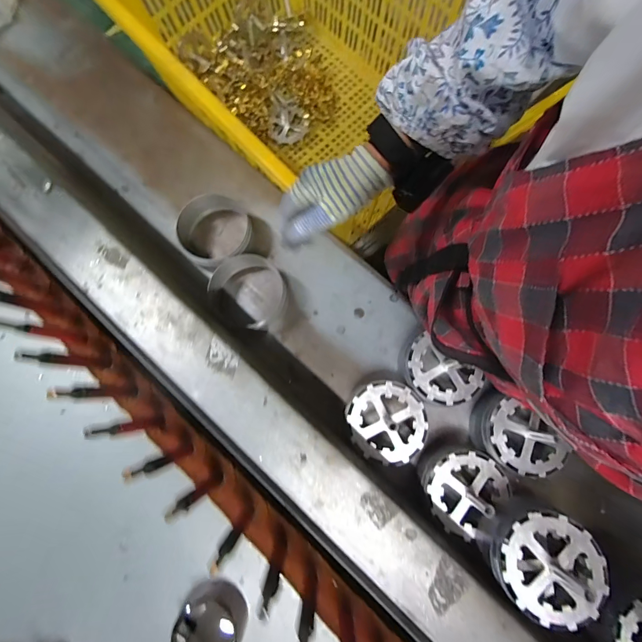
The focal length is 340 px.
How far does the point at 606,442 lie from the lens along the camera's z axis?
0.22 metres

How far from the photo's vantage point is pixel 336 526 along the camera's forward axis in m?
0.43

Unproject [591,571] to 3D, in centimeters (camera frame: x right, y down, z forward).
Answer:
(34.2, 31.7, 42.9)

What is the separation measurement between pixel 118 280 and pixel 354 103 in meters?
0.89

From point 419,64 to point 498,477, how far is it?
0.55m

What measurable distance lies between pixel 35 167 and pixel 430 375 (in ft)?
2.32

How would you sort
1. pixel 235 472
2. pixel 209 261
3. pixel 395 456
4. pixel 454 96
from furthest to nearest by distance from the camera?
pixel 209 261 → pixel 395 456 → pixel 235 472 → pixel 454 96

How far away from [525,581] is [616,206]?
48.4 cm

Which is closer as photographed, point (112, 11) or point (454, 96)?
point (454, 96)

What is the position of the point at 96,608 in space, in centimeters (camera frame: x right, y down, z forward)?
(-26.8, 34.4, 40.5)

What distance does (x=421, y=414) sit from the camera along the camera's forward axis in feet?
1.79

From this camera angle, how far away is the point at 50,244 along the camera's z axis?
50.0 cm

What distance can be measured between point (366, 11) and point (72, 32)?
28.81 inches

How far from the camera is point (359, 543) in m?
0.42

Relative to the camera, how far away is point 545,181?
0.639 ft

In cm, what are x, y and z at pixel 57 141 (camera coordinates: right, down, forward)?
(-58.7, -40.0, 75.5)

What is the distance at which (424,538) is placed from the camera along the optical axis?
416 mm

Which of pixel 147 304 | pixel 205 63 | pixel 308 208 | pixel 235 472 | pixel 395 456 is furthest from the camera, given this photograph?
pixel 205 63

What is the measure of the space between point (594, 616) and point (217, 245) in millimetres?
804

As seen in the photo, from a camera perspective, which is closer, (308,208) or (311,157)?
(308,208)

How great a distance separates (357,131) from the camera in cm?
101.6

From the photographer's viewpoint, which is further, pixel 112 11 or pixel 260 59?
pixel 260 59

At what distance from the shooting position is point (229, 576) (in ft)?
1.39
